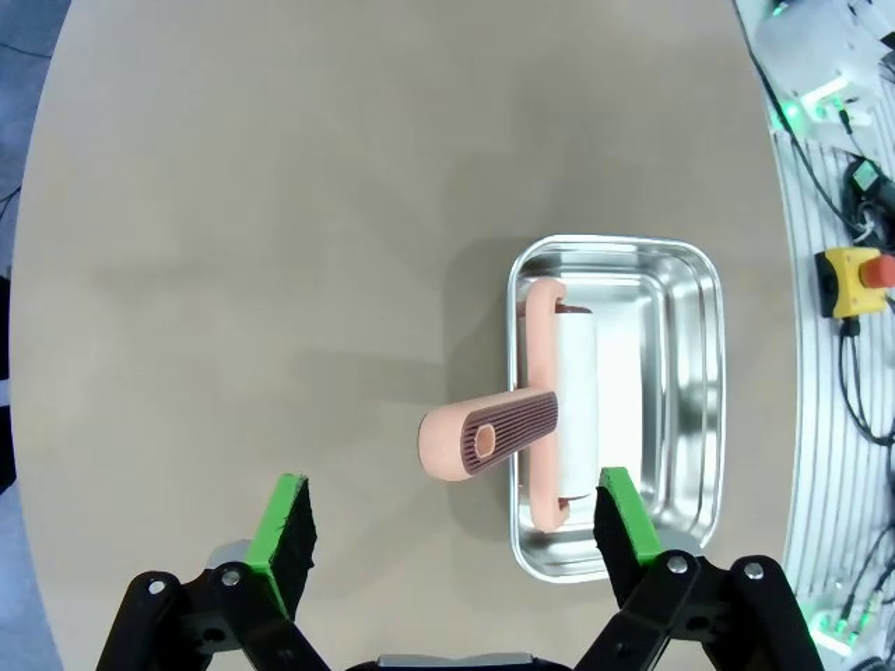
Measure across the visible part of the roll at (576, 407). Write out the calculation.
True span ≈ 10.0 cm
Opposite edges: (575, 309), (578, 496)
Span in pixels = √((578 - 575)² + (496 - 309)²) = 187 px
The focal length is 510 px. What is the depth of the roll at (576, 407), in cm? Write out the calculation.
Distance = focal length · true span / span in pixels = 510 · 10.0 / 187 = 27.3 cm
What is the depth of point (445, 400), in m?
0.301
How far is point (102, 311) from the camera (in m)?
0.282
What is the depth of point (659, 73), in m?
0.323
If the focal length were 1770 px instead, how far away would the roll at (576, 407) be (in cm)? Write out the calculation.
Distance = focal length · true span / span in pixels = 1770 · 10.0 / 187 = 94.7 cm
